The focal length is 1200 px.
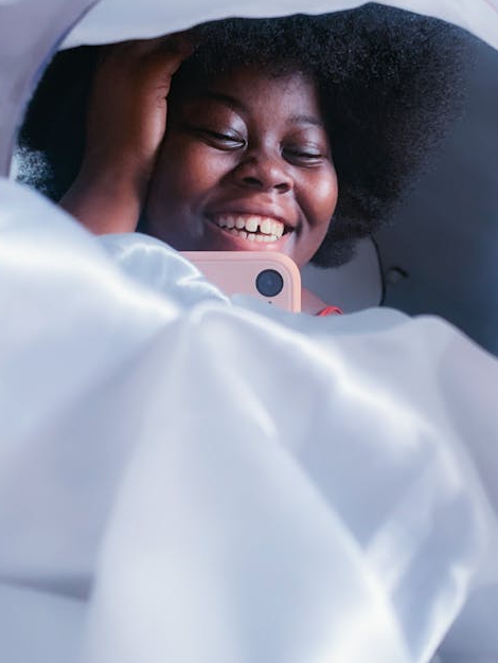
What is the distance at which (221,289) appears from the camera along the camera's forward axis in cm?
78

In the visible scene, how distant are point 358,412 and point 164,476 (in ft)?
0.29

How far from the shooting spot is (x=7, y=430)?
37 centimetres

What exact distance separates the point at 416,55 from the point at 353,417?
519mm

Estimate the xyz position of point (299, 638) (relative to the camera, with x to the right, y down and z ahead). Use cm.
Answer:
(1, 8, 30)

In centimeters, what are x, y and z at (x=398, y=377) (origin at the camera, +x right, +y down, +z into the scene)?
(5, 2, 43)

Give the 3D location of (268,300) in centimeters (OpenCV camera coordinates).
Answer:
(1, -2, 78)

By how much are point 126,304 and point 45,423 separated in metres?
0.05

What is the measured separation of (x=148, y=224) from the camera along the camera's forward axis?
0.86 metres

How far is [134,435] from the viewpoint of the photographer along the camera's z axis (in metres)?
0.38

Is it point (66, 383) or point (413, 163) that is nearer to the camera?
point (66, 383)

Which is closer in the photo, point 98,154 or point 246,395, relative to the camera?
point 246,395

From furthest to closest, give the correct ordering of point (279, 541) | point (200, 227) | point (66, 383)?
point (200, 227), point (66, 383), point (279, 541)

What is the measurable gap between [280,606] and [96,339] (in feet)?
0.39

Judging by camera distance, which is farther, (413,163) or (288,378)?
(413,163)

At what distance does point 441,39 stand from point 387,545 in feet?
1.77

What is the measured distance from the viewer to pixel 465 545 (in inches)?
15.8

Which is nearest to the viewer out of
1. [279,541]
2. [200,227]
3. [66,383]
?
[279,541]

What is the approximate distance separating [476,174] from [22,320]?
0.58 metres

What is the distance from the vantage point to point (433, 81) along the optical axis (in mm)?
887

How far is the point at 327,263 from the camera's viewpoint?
0.91 meters

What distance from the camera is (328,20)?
819 mm

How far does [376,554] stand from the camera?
1.27 feet
